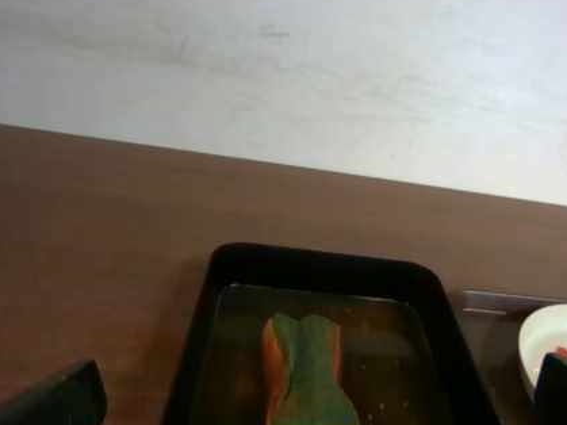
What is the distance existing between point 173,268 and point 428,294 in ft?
0.725

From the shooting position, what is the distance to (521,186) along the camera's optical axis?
0.612 m

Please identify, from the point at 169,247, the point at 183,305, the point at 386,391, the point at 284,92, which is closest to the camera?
the point at 386,391

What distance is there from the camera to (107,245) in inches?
16.15

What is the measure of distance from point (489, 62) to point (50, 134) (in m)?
0.573

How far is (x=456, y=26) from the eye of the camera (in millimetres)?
523

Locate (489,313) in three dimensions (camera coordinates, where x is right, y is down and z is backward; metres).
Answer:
(0.191, 0.093, -0.388)

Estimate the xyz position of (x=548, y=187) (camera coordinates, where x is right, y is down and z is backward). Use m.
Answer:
(0.389, -0.037, -0.610)

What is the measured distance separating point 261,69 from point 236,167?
0.128 m

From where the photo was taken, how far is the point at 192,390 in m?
0.280

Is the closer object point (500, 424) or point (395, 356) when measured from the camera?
point (500, 424)

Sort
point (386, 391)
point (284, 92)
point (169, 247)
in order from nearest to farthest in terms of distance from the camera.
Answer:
point (386, 391) → point (169, 247) → point (284, 92)

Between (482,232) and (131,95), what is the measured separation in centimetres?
47.7

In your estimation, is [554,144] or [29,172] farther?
[554,144]

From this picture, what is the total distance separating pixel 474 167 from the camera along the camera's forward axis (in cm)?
60.4

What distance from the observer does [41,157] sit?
542 mm

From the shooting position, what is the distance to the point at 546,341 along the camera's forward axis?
35.0 centimetres

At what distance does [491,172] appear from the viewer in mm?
605

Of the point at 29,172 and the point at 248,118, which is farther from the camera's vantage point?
the point at 248,118

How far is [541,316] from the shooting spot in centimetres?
35.6

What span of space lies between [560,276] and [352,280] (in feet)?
0.852

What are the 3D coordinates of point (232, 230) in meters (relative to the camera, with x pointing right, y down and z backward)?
(-0.051, 0.019, -0.456)

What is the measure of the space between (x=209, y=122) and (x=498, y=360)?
44.5 centimetres
